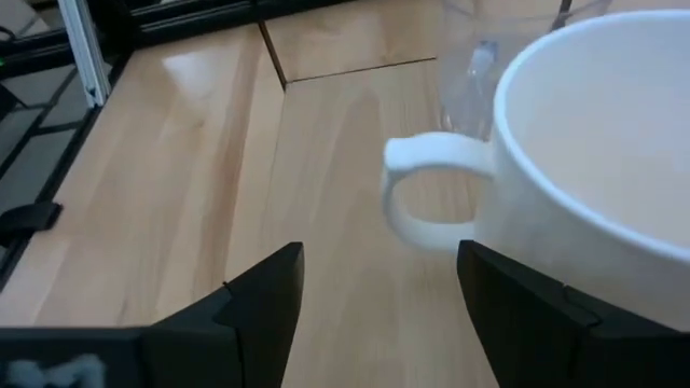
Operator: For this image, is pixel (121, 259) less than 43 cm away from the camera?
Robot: yes
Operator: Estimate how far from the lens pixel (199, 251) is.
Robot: 24.8 cm.
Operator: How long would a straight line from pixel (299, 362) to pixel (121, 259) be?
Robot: It's about 18.5 cm.
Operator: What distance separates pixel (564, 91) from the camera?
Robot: About 10.7 cm from the camera.
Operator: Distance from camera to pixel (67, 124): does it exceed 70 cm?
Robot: no
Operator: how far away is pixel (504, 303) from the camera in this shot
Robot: Roughly 8.0 cm from the viewpoint.
